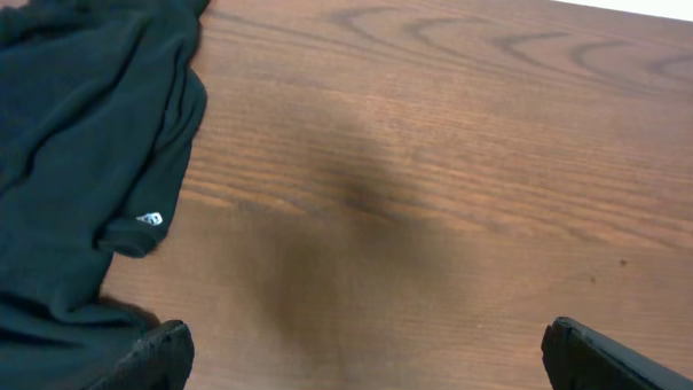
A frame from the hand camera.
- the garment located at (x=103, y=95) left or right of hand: Left.
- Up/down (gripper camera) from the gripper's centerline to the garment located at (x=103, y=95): Up.
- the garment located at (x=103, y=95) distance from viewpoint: 318 mm.
